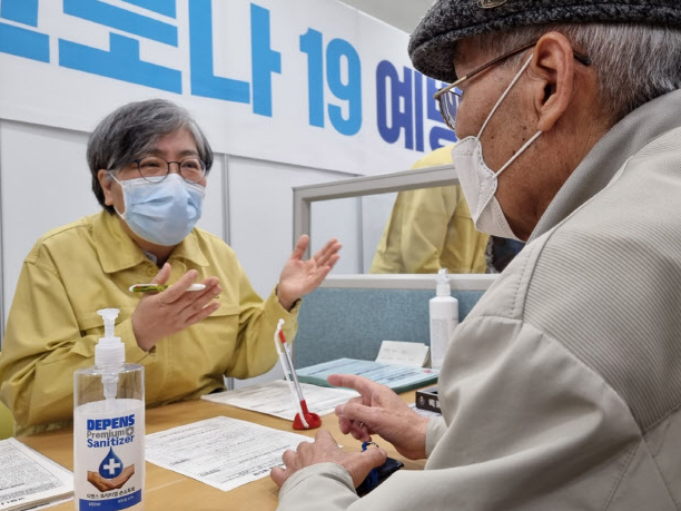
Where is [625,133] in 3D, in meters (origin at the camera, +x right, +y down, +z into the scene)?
(0.26, -0.11, 0.50)

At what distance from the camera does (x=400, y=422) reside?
0.79 metres

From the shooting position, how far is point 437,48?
66 cm

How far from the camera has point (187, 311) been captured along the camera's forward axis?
3.36 ft

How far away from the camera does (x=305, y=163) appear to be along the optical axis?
305 cm

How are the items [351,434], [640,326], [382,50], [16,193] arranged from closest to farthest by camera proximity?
[640,326] → [351,434] → [16,193] → [382,50]

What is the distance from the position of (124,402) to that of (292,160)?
2.48 meters

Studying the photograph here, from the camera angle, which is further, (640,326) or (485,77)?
(485,77)

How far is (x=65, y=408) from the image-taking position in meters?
1.02

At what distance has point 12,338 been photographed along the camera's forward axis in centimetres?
105

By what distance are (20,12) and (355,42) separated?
1.95 metres

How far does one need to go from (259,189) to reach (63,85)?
1.07m

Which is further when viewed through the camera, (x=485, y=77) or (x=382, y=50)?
(x=382, y=50)

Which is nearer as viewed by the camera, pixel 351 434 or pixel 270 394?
pixel 351 434

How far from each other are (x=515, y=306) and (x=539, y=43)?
1.04 feet

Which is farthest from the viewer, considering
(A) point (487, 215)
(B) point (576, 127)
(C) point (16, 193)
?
(C) point (16, 193)

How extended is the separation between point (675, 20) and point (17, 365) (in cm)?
119

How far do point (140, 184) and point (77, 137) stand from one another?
3.59 ft

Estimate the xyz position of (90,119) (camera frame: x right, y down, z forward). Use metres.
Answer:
(-1.00, -0.54, 2.15)

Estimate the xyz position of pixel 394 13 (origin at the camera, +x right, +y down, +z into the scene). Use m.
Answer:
(0.36, -1.61, 3.60)

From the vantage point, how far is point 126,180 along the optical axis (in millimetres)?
1276

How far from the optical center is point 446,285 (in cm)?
135

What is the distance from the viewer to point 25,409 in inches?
40.7
